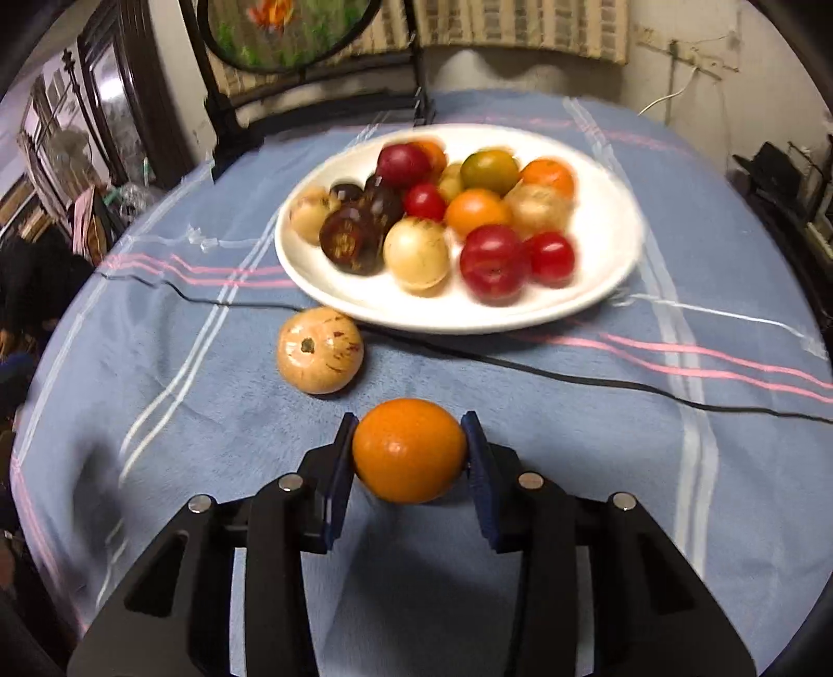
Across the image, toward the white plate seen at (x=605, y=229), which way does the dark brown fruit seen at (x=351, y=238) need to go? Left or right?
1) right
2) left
1)
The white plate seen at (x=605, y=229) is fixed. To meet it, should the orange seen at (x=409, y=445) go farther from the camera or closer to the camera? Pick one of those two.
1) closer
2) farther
2)
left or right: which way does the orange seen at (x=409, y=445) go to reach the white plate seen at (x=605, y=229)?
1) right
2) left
1)
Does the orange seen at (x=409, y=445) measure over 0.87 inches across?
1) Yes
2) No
1)
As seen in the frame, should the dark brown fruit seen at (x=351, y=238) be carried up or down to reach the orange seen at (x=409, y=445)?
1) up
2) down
2)
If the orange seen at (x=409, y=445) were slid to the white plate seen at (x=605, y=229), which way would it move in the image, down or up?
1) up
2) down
1)
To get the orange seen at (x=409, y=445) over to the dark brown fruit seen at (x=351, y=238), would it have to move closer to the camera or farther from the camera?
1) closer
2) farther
2)
